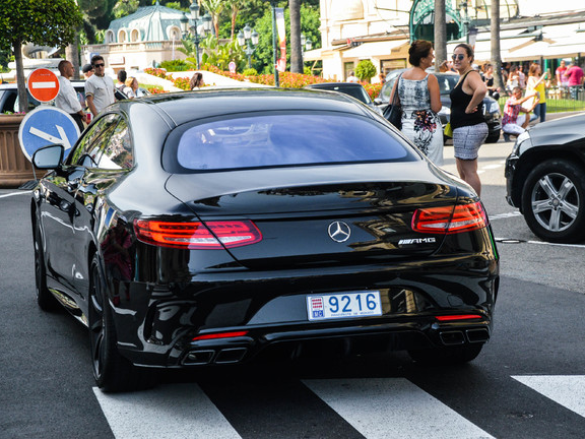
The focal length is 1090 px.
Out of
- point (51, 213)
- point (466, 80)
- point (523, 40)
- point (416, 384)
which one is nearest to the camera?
point (416, 384)

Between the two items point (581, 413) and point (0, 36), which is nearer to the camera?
point (581, 413)

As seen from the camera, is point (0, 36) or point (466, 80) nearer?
point (466, 80)

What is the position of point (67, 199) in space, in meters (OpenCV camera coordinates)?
(-1.25, -0.11, 6.02)

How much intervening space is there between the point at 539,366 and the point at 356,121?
1.55 metres

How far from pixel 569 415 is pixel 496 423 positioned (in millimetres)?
349

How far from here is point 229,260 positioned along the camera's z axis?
4.48 m

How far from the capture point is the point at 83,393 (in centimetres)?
516

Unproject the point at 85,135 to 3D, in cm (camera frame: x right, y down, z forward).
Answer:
(-128, -52, 672)

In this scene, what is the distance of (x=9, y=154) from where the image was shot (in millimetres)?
17205

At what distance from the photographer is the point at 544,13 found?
59.5 meters

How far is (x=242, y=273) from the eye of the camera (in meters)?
4.47

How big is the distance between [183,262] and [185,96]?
5.37ft

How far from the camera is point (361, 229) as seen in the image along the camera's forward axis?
181 inches

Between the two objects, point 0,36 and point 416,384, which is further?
point 0,36

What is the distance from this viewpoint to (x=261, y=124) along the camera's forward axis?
5335mm

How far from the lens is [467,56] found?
1121cm

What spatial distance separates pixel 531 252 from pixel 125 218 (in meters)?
5.55

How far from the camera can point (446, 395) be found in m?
4.99

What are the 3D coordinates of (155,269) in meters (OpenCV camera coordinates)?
(-0.57, 0.21, 4.55)

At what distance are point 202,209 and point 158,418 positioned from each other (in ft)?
3.10

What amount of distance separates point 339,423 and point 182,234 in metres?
1.03

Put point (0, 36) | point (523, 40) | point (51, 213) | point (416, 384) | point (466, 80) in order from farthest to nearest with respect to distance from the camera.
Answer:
point (523, 40), point (0, 36), point (466, 80), point (51, 213), point (416, 384)
